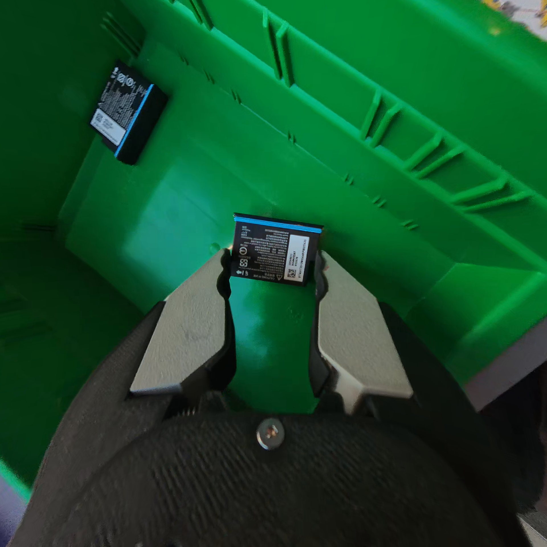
Input: Give me the range from the camera to pixel (15, 257). Measure in millimetres.
Output: Estimated at 170 millimeters.
Input: Give me the range from the camera to pixel (119, 113). Measure in millimetres.
Output: Estimated at 161 millimeters.
Input: Give me the range from the camera to pixel (18, 260). Measure in millimetres.
Output: Estimated at 169 millimeters.
Input: Give me the range from the camera to pixel (414, 137). Measure in millimetres.
Output: Estimated at 78 millimeters.
Input: Give me the range from the camera to pixel (41, 44). Measure in millimetres.
Output: Estimated at 129 millimeters.
Input: Give me the range from the camera to pixel (426, 51). Measure in millimetres.
Output: Estimated at 53 millimeters.
